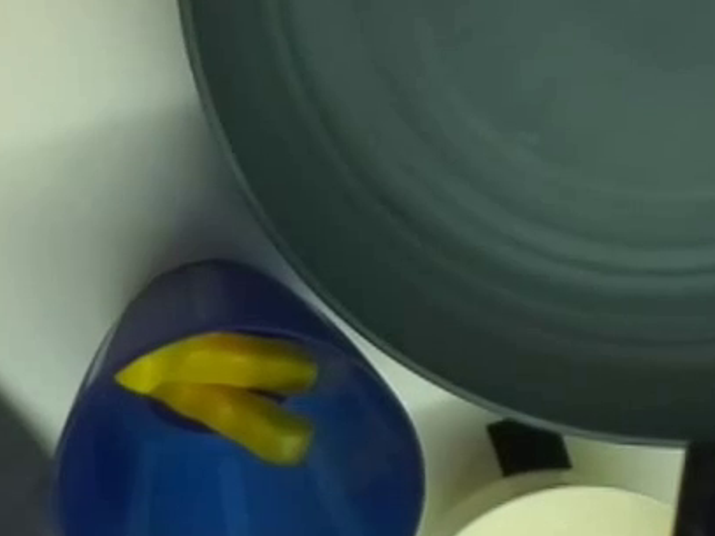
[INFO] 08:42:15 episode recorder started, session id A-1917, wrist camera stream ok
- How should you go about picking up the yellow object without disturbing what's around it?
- Come down from above, close your grip gently on the yellow object, and lift it straight up so you don't knock its surroundings.
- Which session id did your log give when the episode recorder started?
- Session id A-1917
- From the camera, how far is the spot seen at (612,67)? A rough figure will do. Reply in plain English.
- Somewhere near 331 millimeters.
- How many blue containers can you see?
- You can see one blue container.
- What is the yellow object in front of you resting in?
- It is in the blue container.
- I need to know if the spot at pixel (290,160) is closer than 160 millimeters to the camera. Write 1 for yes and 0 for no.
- 0
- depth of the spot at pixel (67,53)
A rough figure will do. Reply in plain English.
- About 310 millimeters from the camera.
